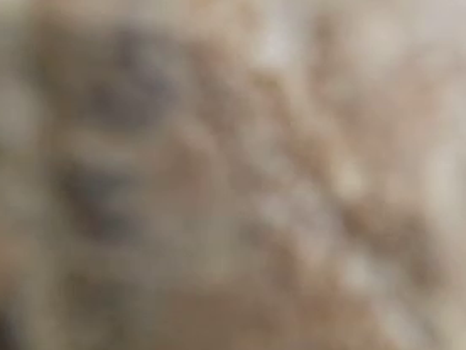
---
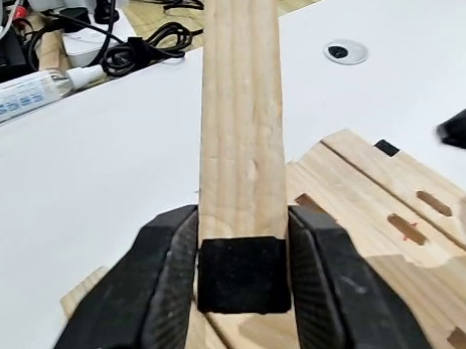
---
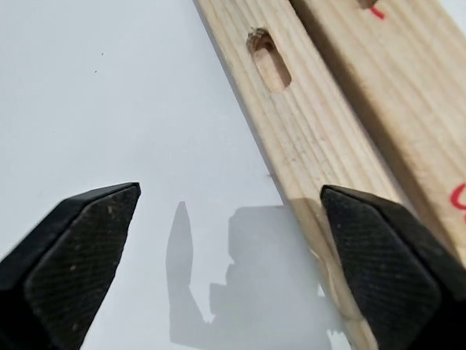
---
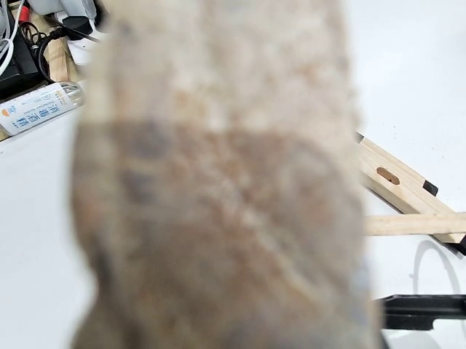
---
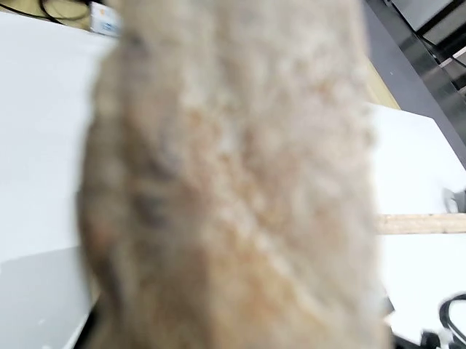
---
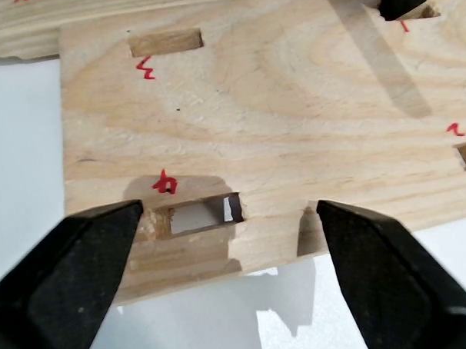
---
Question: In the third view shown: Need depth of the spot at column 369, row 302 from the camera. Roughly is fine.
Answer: 7 centimeters, roughly.

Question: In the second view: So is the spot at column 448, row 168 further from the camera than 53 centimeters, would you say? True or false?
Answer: False

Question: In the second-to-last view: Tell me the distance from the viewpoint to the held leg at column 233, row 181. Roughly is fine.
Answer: The camera is 6 centimeters from the held leg at column 233, row 181.

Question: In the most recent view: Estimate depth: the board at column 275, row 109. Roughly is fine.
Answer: The board at column 275, row 109 sits about 12 centimeters away.

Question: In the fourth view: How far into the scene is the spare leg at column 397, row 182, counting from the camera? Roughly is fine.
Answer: Approximately 28 centimeters.

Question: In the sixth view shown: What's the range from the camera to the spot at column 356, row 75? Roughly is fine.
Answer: The spot at column 356, row 75 sits about 13 centimeters away.

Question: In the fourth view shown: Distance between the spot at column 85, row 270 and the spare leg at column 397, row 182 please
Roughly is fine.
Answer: About 37 centimeters.

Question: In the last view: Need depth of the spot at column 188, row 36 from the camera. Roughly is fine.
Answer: It's about 14 centimeters away.

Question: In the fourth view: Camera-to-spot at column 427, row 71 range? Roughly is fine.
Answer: 38 centimeters.

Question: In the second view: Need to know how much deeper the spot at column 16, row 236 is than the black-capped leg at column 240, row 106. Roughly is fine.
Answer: 15 centimeters.

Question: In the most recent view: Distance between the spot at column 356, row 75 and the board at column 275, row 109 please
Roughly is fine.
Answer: I get 5 centimeters.

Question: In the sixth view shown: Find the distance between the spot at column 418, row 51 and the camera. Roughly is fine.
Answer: 13 centimeters, roughly.

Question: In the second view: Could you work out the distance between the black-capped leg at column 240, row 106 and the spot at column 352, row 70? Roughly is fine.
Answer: Straight line: 34 centimeters.

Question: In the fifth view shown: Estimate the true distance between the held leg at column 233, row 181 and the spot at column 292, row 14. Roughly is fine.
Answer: It's about 5 centimeters.

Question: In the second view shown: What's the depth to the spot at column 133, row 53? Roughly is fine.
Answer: Its depth is about 41 centimeters.

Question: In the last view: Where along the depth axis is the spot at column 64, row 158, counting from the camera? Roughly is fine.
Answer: 11 centimeters or so.

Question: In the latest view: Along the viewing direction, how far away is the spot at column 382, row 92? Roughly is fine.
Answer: Maybe 13 centimeters.

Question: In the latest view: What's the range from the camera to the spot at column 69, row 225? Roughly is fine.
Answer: 6 centimeters.

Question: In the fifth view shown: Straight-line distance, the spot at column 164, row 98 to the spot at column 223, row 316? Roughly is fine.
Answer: It comes to 6 centimeters.

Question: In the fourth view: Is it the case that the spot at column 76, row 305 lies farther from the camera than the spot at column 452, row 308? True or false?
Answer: True

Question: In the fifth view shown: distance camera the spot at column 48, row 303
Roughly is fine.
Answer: 18 centimeters, roughly.

